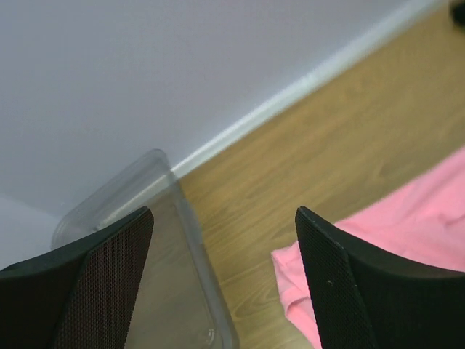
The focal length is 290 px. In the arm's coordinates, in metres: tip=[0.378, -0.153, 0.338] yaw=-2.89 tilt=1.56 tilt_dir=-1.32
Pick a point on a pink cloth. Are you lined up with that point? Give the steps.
Pink cloth: pixel (417, 223)
Going straight down, the gripper lands at: (324, 325)
Offset right in the picture ≈ 0.154 m
Offset up in the picture ≈ 0.114 m
Picture right, in the arm's axes = (cos(yaw), sin(yaw)) = (cos(-2.89), sin(-2.89)) = (-0.969, -0.249)
Picture up, in the arm's axes = (-sin(yaw), cos(yaw)) = (0.249, -0.969)
Move = offset right × picture right + offset up × picture up = 0.154 × (-0.969, -0.249) + 0.114 × (0.249, -0.969) = (-0.121, -0.149) m
Target = tip + move = (0.378, -0.153) + (-0.121, -0.149) = (0.257, -0.302) m
Distance to move = √((-0.121)² + (-0.149)²) = 0.192 m
Lined up (within 0.02 m)? 0.192 ≥ 0.02, so no
